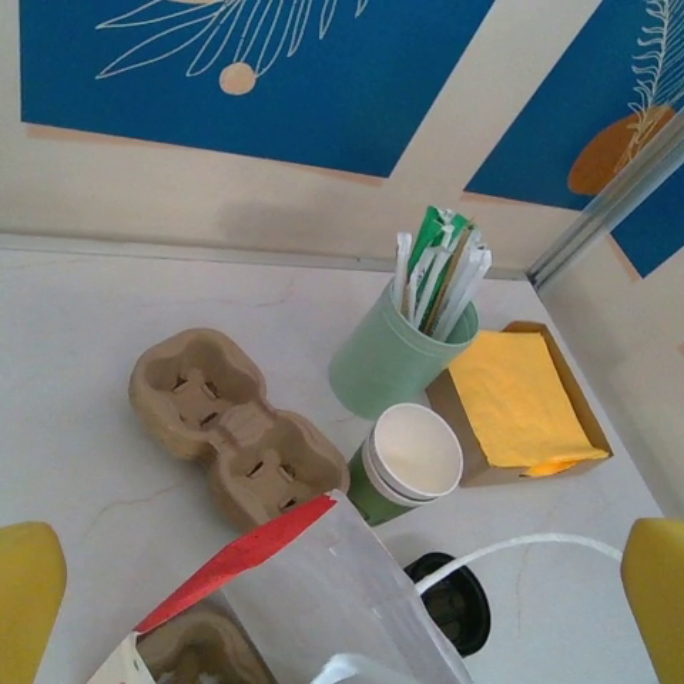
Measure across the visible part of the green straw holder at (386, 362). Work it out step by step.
Real size ≈ 9.4 cm
Opposite edges: (362, 320), (435, 375)
Size in pixels = √((435 - 362)² + (375 - 320)²) = 91 px
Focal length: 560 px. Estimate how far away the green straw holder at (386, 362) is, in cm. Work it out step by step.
Depth = focal length · real size / size in pixels = 560 · 9.4 / 91 = 57.8 cm
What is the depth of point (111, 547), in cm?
46.2
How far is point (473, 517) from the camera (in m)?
0.63
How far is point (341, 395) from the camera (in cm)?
64.3
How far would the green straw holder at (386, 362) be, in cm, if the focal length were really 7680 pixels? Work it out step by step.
Depth = focal length · real size / size in pixels = 7680 · 9.4 / 91 = 793.3 cm
